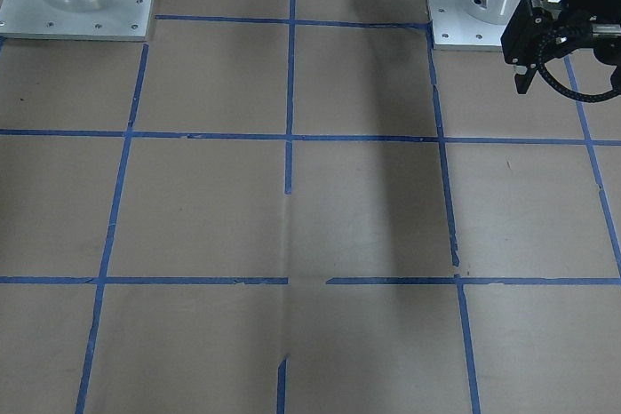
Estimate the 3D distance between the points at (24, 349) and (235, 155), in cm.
38.8
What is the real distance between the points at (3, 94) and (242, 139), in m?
0.393
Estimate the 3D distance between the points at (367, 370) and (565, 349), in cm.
26.7
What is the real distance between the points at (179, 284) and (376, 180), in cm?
32.4
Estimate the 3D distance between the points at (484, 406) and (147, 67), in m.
0.737
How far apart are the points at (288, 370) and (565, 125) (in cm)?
58.8
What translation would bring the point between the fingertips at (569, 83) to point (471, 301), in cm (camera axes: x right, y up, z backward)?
-3.3, -25.4, -27.1
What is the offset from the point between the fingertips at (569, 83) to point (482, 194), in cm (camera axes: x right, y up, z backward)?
0.4, -10.6, -35.8
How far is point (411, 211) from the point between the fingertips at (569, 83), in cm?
37.4
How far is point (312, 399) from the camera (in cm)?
77.4
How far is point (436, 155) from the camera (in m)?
0.963
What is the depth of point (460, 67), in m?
1.056
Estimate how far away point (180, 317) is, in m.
0.825
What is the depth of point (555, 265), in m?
0.882
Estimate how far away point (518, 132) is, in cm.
99.3
